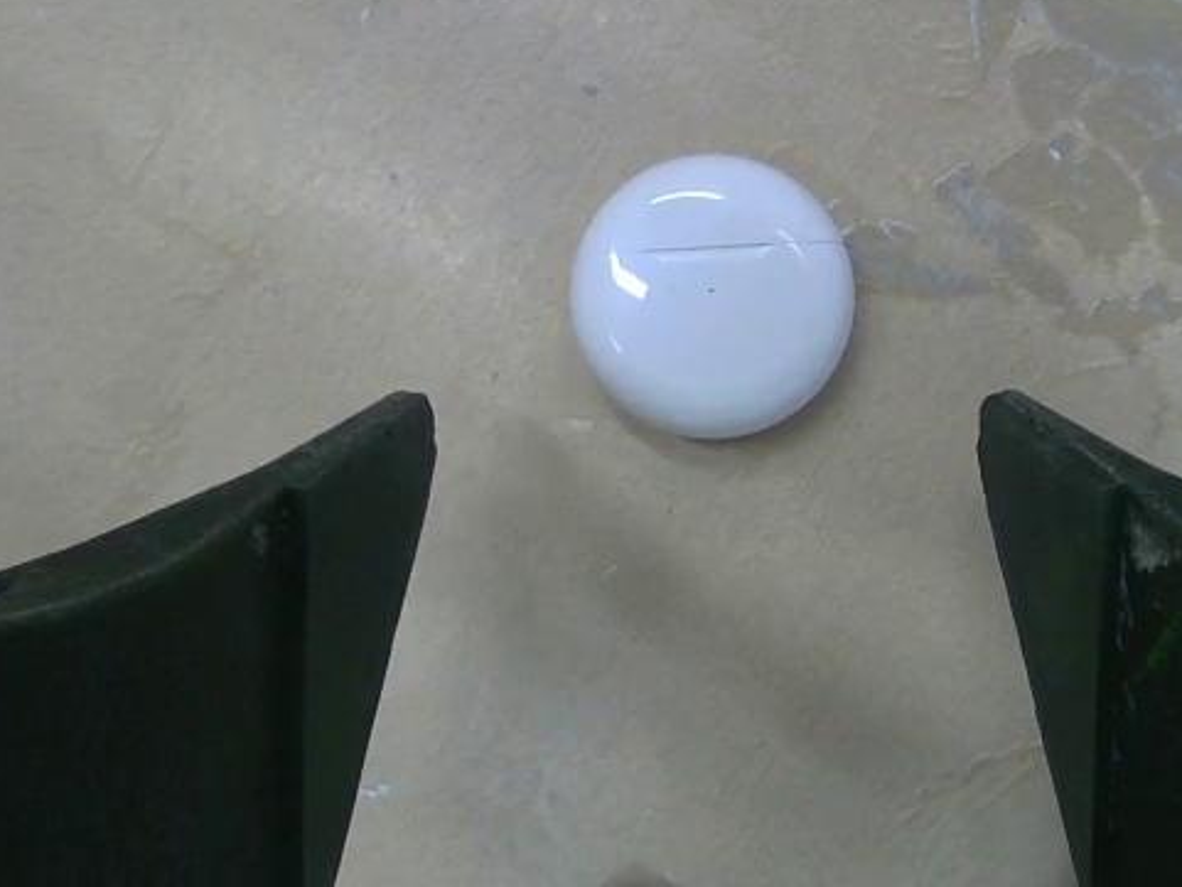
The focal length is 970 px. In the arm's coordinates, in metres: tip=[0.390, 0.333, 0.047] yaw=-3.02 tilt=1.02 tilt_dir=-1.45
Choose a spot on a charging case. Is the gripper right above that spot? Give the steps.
Charging case: pixel (708, 298)
Going straight down, the gripper lands at: (705, 414)
Error right in the picture ≈ 0.000 m
Error up in the picture ≈ 0.019 m
Picture right, in the arm's axes = (cos(yaw), sin(yaw)) = (cos(-3.02), sin(-3.02)) = (-0.993, -0.121)
Picture up, in the arm's axes = (-sin(yaw), cos(yaw)) = (0.121, -0.993)
Move = error right * picture right + error up * picture up = 0.000 * (-0.993, -0.121) + 0.019 * (0.121, -0.993) = (0.002, -0.019) m
Target = tip + move = (0.390, 0.333) + (0.002, -0.019) = (0.392, 0.314) m
Distance to move = sqrt(0.002^2 + (-0.019)^2) = 0.019 m
Lined up (within 0.02 m)? 0.019 < 0.02, so yes
